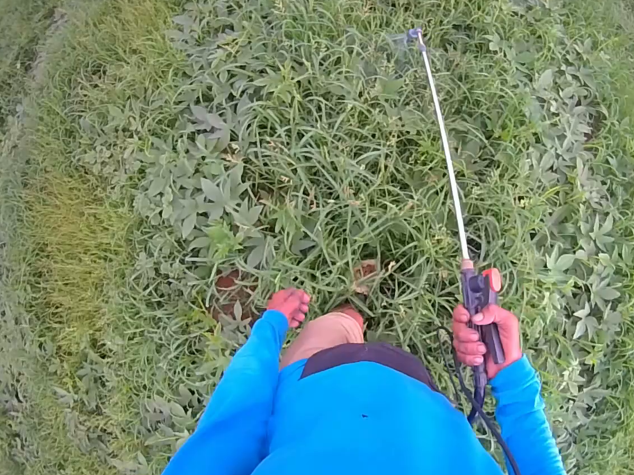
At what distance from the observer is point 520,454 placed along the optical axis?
0.333m

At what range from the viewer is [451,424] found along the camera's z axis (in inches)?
12.72

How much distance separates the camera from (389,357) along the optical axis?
530 millimetres

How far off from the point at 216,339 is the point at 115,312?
1.582 ft

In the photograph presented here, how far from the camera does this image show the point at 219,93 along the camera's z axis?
1.099 metres

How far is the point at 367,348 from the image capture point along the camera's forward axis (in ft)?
1.757

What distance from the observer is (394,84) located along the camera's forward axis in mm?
1060

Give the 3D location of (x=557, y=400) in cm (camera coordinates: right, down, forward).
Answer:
(82.4, 55.7, 88.7)

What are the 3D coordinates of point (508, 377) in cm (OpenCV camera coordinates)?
(26.2, 19.2, 39.6)

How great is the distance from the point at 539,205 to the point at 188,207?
45.06 inches

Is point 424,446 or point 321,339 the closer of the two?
point 424,446

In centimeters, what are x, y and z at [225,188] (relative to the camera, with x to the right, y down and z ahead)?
(-28.9, -15.7, 105.8)

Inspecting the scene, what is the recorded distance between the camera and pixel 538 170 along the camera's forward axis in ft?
3.253

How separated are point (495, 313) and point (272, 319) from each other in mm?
397

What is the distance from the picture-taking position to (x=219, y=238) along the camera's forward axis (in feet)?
3.431

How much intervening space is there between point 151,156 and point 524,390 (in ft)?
4.106

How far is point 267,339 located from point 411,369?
256 mm

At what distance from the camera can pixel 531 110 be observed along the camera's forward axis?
3.222 feet

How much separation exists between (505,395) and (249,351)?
16.11 inches
